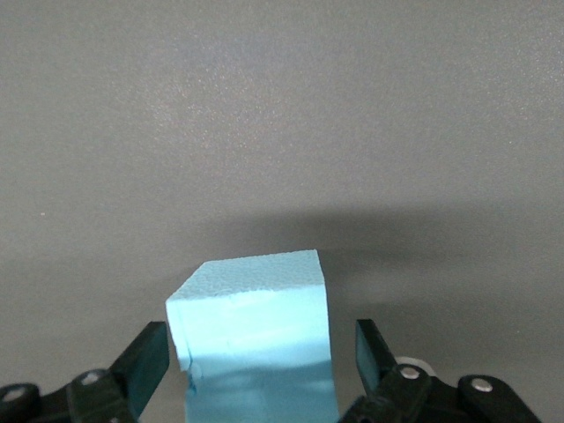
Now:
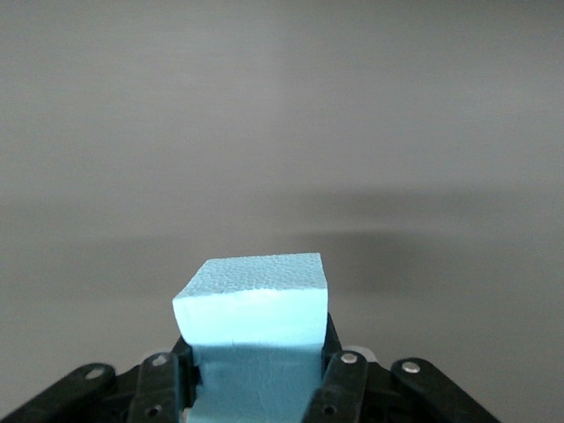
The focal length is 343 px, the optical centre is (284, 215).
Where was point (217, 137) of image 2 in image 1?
[483, 113]
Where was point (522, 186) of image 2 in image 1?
out of view
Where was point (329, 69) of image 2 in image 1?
out of view
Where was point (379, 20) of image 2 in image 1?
out of view
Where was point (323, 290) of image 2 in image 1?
moved
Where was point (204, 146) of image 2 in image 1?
[457, 136]
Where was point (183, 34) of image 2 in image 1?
out of view
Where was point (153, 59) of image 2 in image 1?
out of view
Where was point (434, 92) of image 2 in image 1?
out of view
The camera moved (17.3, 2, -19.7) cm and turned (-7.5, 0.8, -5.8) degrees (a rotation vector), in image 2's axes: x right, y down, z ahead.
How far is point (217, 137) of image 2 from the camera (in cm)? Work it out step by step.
Match in image 1: (483, 113)
Lens distortion: small
Corrected for the turn = (483, 113) rotated by (7.5, -0.8, 5.8) degrees = (497, 85)
Shift in x = 497 − 217 = 280 px
Pixels from centre = 497 − 284 = 213 px
Depth = (focal length × move right − pixels from centre × move ahead) ÷ shift = (343 × 17.3 − 213 × (-19.7)) ÷ 280 = (5933.9 − (-4196.1)) ÷ 280 = 10130 ÷ 280 = 36.2 cm
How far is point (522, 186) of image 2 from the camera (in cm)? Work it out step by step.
Match in image 1: out of view, so can't triangulate
Depth by eye ≈ 36.1 cm
